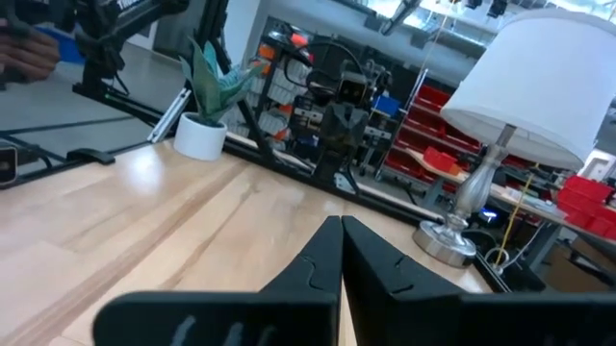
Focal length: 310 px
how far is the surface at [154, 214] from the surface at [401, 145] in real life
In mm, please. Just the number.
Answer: 4070
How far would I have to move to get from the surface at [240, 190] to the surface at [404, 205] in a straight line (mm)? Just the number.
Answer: 452
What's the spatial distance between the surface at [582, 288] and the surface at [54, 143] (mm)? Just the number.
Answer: 4323
